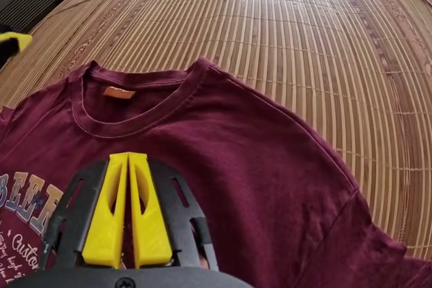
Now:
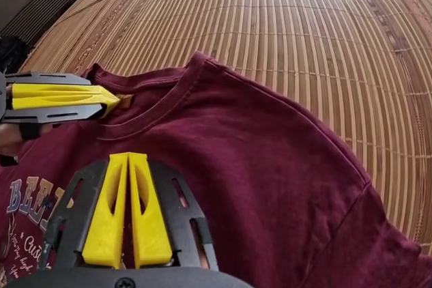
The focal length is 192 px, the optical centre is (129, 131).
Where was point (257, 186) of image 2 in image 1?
[256, 189]
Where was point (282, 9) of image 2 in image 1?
[282, 24]
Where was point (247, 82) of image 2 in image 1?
[249, 91]
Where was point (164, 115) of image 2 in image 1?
[166, 116]
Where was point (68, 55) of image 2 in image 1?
[63, 48]
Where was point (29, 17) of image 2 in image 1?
[22, 7]
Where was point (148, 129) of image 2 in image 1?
[149, 129]
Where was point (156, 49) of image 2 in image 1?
[157, 50]
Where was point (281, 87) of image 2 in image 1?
[279, 98]
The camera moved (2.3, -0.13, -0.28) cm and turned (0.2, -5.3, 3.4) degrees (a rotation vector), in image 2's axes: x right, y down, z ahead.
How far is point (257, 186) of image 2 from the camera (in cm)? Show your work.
Same point in image 1: (256, 189)
Lens distortion: too large to triangulate
Estimated depth: about 14.3 cm
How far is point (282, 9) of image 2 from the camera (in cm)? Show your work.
Same point in image 1: (282, 24)
Lens distortion: too large to triangulate
Estimated depth: about 20.7 cm
